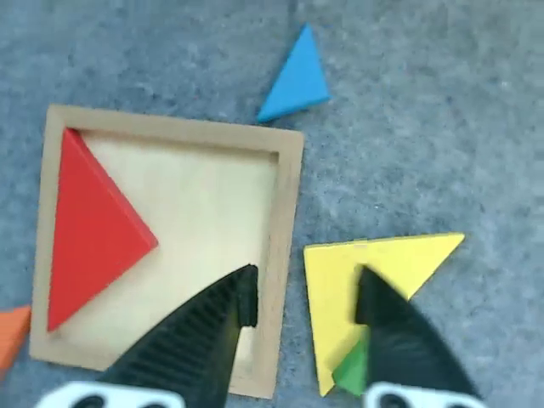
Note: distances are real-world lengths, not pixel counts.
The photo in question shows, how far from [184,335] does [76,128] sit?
5.25 inches

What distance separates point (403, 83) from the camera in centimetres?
17.2

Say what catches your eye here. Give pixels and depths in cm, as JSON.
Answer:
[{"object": "yellow triangle", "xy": [382, 259], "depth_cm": 16.5}]

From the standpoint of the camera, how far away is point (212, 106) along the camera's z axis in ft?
0.59

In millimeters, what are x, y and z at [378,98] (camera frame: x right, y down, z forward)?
(43, -48, 173)

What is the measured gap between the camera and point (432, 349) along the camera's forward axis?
0.09 meters

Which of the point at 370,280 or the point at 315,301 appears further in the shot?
the point at 315,301

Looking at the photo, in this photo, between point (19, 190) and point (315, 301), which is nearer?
point (315, 301)

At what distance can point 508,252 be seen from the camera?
0.17m

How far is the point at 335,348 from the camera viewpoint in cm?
17.0

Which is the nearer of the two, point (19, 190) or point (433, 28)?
point (433, 28)

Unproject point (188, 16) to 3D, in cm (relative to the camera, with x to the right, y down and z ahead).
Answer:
(-4.4, -8.8, 18.1)

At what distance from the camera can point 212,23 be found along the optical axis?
180 millimetres

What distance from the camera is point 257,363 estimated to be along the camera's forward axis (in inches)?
6.83

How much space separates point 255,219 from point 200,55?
0.08m

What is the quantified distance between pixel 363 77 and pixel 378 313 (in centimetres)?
11.0

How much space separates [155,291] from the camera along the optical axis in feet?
0.60

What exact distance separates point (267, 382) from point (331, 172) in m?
0.10
